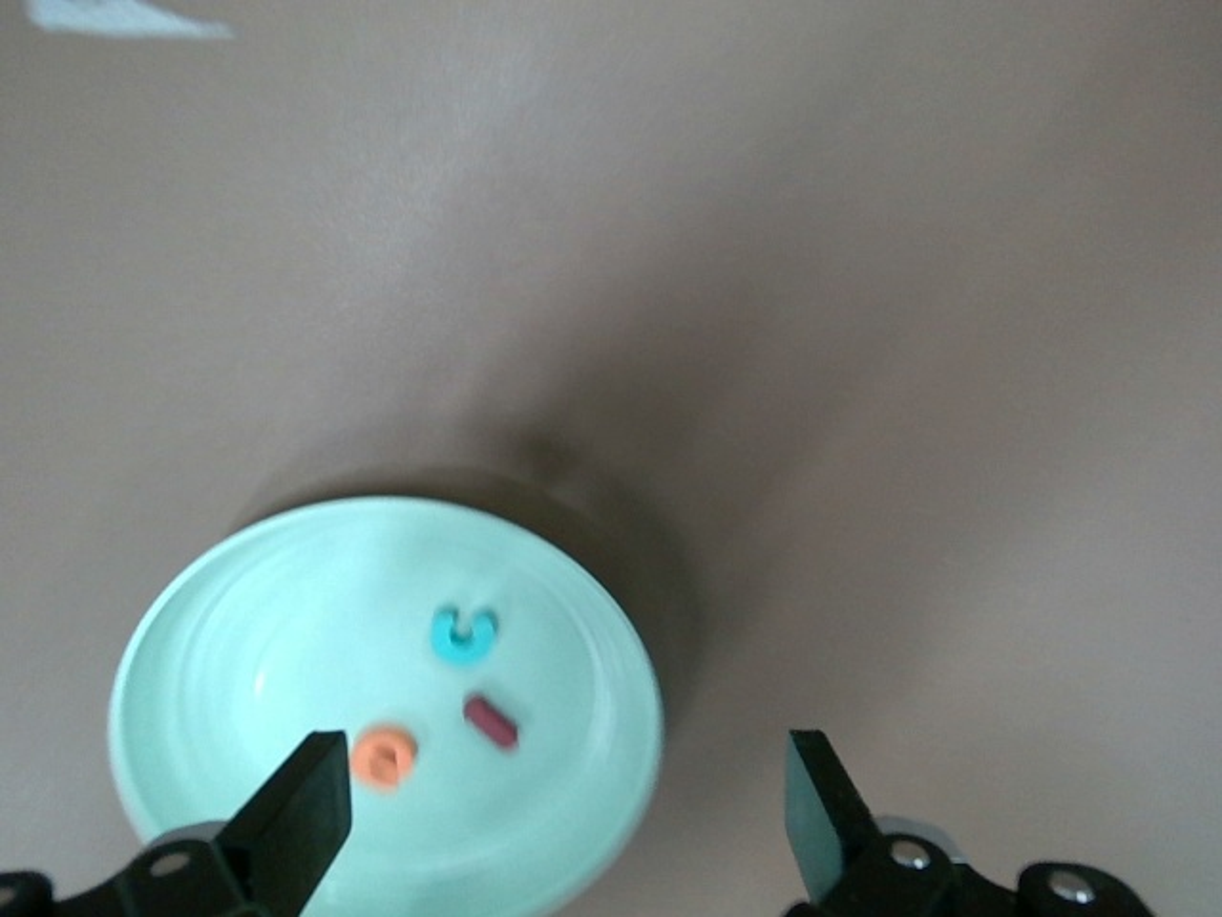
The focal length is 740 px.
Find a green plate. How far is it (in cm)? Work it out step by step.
Location: (191, 650)
Edges: (109, 706), (659, 706)
Size in pixels = 659 − 109 = 550 px
Real size ≈ 19.5 cm
Distance from the camera = focal length × real size ÷ size in pixels = 740 × 19.5 ÷ 550 = 26.2 cm
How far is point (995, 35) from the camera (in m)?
0.251
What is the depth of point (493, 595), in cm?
28.1
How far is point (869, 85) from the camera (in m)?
0.250
